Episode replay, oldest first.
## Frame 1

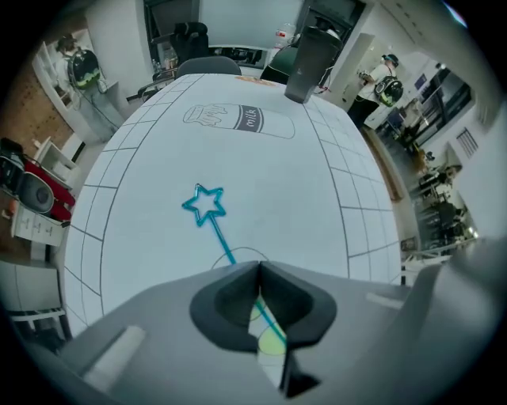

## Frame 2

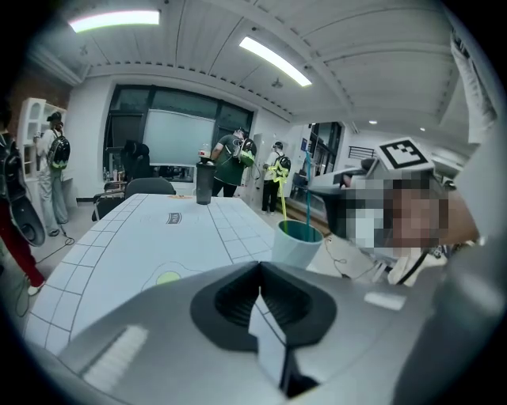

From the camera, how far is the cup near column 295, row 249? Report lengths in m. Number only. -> 0.162
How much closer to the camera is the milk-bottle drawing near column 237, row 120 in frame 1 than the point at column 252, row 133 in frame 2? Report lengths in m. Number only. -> 2.785
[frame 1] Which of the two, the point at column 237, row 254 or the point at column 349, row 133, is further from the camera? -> point at column 349, row 133
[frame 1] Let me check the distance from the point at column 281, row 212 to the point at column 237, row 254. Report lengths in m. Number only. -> 0.065
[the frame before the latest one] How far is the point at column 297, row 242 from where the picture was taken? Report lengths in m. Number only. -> 0.123
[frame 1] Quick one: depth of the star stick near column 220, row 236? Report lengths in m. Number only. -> 0.112
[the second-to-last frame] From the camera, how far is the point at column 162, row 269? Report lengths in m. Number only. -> 0.089
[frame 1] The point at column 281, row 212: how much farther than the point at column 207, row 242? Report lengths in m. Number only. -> 0.024
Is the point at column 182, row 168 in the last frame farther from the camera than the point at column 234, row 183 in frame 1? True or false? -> True
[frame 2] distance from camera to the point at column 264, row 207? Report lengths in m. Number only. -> 2.737
